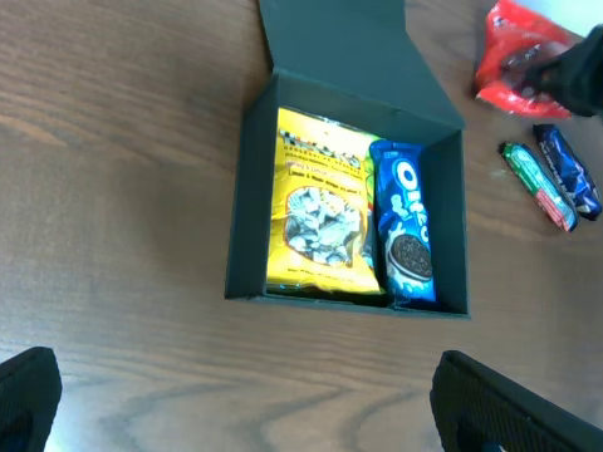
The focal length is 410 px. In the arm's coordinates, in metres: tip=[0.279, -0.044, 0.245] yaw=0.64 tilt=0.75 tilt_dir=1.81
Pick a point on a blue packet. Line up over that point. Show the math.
Blue packet: at (403, 231)
Going straight down, the gripper lands at: (131, 333)
Gap right in the picture ≈ 0.238 m
Gap up in the picture ≈ 0.094 m
Picture right, in the arm's axes = (cos(yaw), sin(yaw)) = (cos(0.64), sin(0.64)) = (0.802, 0.597)
Picture up, in the arm's axes = (-sin(yaw), cos(yaw)) = (-0.597, 0.802)
Move = gap right × picture right + gap up × picture up = 0.238 × (0.802, 0.597) + 0.094 × (-0.597, 0.802) = (0.135, 0.217) m
Target = tip + move = (0.279, -0.044) + (0.135, 0.217) = (0.414, 0.173) m
Distance to move = √(0.135² + 0.217²) = 0.256 m
Lined up before the move (within 0.02 m)? 0.256 ≥ 0.02, so no
